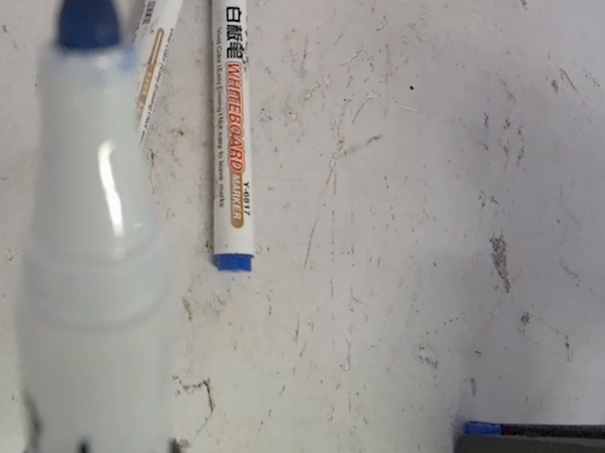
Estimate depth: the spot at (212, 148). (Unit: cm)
About 22.5 cm
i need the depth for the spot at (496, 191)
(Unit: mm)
About 372 mm
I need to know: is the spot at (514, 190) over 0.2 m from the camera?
Yes
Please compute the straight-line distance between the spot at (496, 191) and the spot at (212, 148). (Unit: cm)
About 19.7 cm
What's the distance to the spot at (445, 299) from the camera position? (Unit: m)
About 0.323 m
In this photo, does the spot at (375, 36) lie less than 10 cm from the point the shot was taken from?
No
